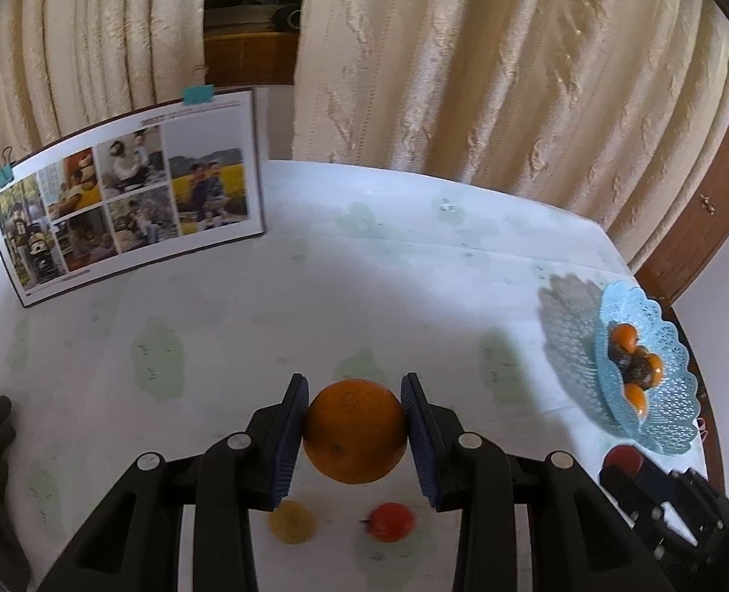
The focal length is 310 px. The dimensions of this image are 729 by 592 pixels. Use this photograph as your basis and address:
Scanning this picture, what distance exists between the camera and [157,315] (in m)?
0.215

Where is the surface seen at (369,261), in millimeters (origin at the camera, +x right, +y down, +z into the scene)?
(5, -32, 291)

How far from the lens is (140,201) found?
212 millimetres

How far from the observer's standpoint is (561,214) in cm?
43.8

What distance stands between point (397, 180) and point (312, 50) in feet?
0.870

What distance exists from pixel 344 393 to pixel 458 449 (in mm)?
46

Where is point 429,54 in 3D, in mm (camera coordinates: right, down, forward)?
(100, -362, 358)

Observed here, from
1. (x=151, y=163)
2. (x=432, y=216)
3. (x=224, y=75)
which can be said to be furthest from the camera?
(x=224, y=75)

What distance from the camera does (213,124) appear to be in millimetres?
210

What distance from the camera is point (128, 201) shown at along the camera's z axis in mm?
205

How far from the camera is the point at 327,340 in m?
0.233

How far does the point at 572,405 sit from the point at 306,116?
562mm

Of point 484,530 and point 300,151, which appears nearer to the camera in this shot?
point 484,530

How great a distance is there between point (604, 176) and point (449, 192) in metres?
0.594

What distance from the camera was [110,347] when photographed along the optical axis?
18.7 cm

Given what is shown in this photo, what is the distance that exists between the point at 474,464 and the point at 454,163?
0.605 m

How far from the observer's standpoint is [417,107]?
0.436 meters

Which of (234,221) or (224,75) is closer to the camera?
(234,221)

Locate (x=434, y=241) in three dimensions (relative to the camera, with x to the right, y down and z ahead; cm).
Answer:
(7.5, -5.9, 32.7)

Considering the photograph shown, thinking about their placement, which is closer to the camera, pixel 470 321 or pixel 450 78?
pixel 470 321

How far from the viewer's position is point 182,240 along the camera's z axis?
0.250 metres

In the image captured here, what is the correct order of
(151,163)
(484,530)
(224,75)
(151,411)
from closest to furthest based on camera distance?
(484,530)
(151,411)
(151,163)
(224,75)

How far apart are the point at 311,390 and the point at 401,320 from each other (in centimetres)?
9.4
